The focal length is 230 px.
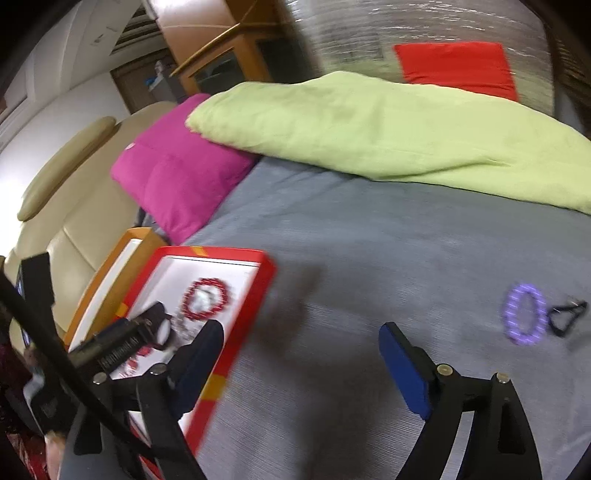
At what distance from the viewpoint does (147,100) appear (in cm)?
273.3

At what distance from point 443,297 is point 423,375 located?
130 mm

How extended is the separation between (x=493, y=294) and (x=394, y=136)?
9.33 inches

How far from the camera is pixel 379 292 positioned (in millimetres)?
199

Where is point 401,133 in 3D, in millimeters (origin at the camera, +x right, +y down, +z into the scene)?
(142, -178, 259)

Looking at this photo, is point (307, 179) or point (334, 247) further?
point (307, 179)

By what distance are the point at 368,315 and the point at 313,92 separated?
40.7 centimetres

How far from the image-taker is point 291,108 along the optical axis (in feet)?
0.975

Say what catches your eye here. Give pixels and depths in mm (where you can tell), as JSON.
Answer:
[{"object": "purple bracelet", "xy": [525, 314]}, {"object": "grey bed", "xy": [369, 277], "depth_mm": 213}]

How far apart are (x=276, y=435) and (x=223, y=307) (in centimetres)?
14.2

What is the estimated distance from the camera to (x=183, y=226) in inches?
14.87

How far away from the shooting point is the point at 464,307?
0.156 m

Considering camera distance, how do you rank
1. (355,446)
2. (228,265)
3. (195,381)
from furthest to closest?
(228,265) → (355,446) → (195,381)

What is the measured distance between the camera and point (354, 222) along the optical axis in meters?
0.268

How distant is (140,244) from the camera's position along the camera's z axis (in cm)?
33.7

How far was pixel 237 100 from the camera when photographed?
1.074 ft

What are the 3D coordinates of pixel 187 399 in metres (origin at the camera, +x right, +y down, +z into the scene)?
(-0.042, 0.053, 0.067)

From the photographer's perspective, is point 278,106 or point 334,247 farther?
point 278,106
